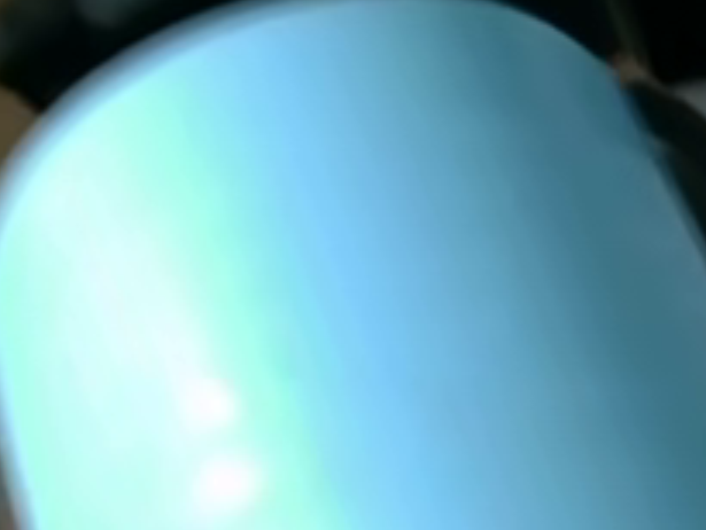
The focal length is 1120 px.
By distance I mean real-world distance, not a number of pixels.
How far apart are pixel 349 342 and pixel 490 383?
0.036ft

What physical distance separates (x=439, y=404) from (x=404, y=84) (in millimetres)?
28

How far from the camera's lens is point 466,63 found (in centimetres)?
9.6

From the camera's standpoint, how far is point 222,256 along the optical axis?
89mm

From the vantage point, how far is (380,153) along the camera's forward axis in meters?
0.091

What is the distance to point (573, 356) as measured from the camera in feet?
0.271

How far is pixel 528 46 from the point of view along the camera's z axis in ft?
0.327

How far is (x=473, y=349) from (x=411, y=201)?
0.044ft

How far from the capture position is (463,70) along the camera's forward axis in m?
0.095

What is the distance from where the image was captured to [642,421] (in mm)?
80

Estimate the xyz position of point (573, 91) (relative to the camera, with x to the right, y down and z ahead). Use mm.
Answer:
(20, -15, 99)

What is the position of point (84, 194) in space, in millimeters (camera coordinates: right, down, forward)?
(-22, -6, 97)

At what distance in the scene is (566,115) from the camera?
0.318 ft

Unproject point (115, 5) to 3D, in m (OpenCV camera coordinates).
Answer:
(-0.032, -0.035, 0.161)

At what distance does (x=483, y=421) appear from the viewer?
0.080 meters
